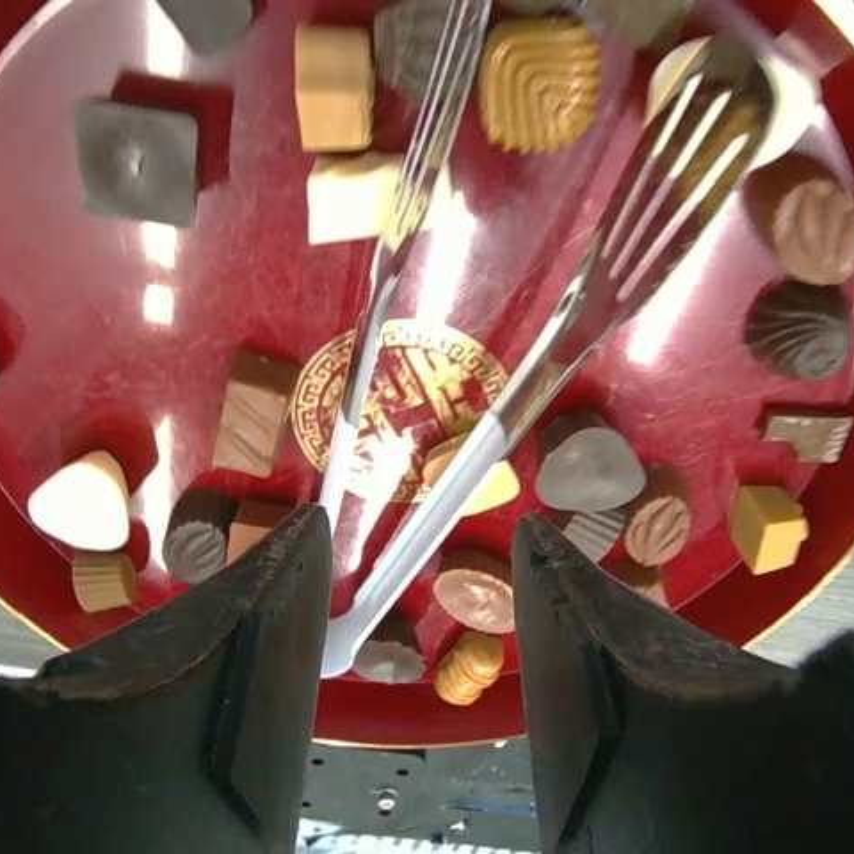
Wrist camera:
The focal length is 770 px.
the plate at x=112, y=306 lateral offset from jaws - left: 8.9 cm
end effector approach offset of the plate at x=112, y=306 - 8.7 cm
